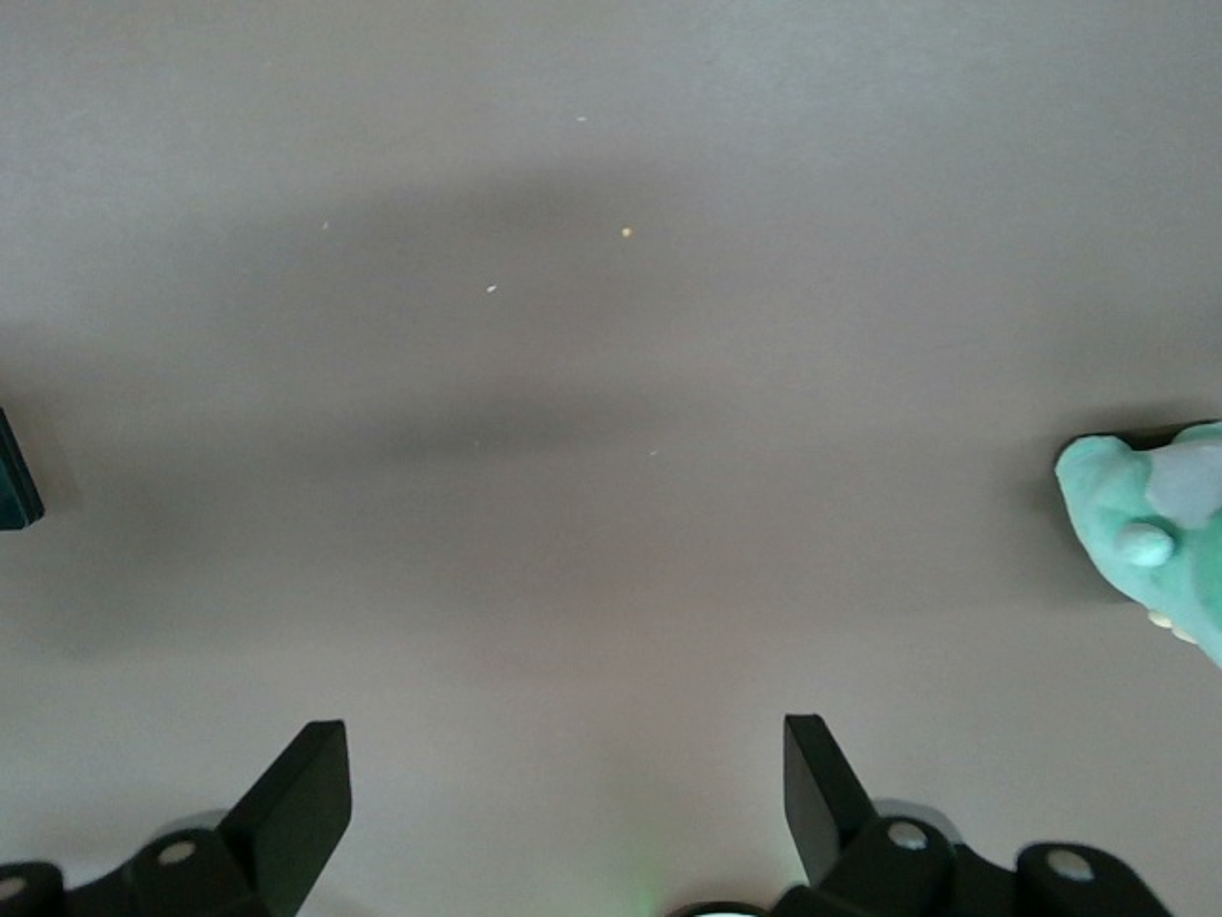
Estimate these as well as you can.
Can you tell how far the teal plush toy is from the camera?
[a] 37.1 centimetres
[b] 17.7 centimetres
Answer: [a]
